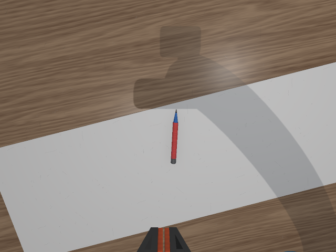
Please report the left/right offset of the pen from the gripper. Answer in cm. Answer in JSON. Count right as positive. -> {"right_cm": 1.9}
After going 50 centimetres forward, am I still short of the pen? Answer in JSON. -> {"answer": false}
